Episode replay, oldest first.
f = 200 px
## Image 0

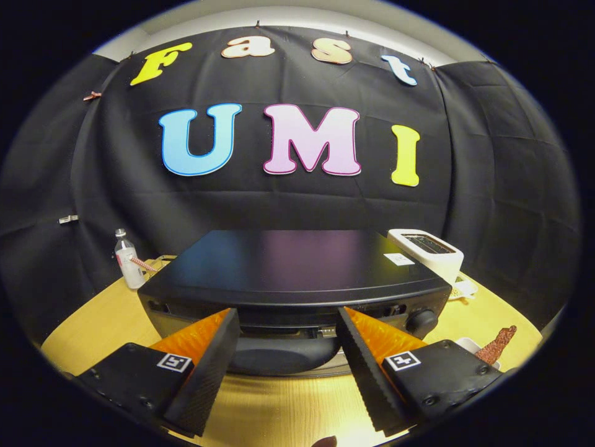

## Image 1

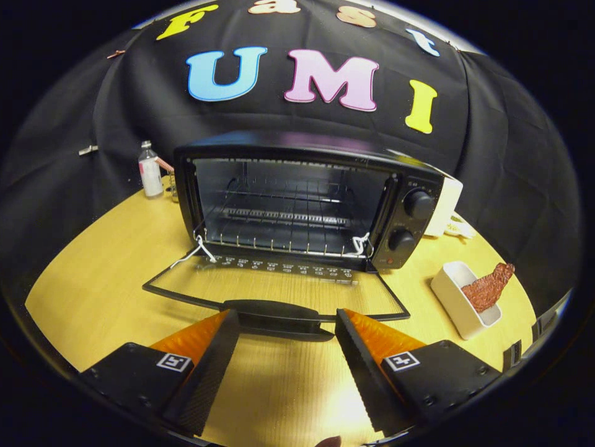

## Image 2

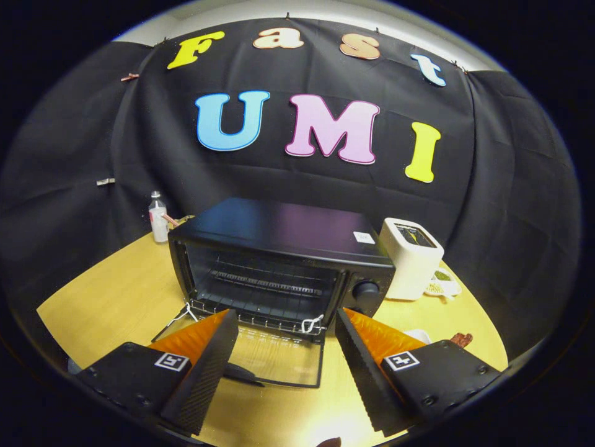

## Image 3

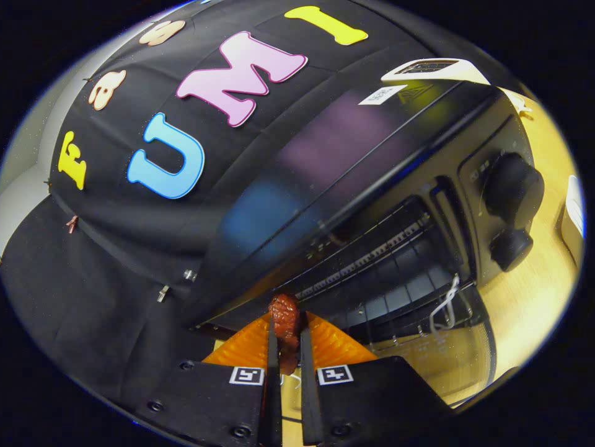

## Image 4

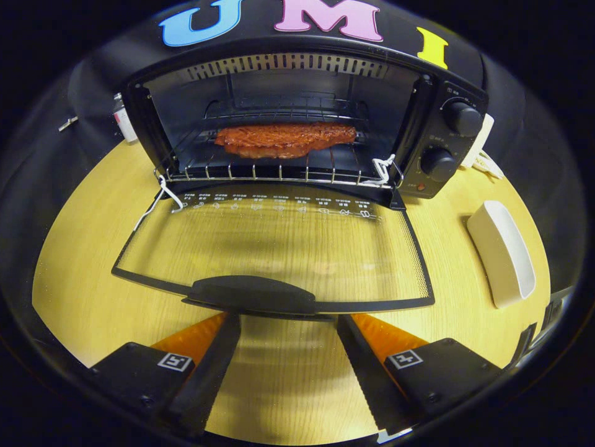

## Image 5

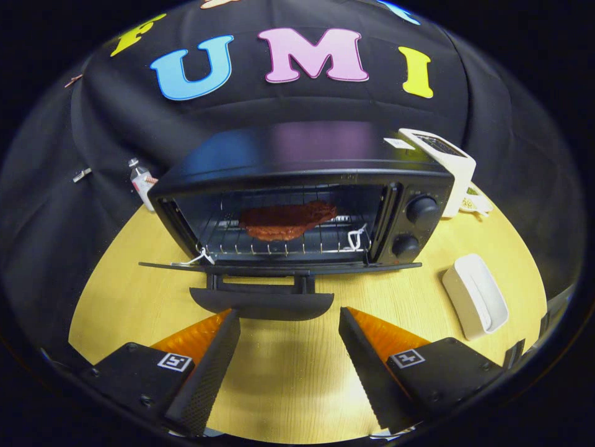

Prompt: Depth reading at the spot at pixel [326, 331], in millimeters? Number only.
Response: 220

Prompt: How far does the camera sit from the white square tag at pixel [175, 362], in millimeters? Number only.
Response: 57

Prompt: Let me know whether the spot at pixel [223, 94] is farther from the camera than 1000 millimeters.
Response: No

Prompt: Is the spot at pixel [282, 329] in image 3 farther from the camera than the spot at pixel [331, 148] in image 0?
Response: No

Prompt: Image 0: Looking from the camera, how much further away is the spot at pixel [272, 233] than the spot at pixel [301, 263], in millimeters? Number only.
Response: 110

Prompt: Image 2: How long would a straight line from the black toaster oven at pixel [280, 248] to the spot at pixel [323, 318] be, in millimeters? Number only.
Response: 149

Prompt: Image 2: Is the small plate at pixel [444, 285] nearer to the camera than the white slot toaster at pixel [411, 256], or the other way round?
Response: white slot toaster

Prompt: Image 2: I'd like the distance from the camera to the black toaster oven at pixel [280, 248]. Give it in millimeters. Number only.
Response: 254

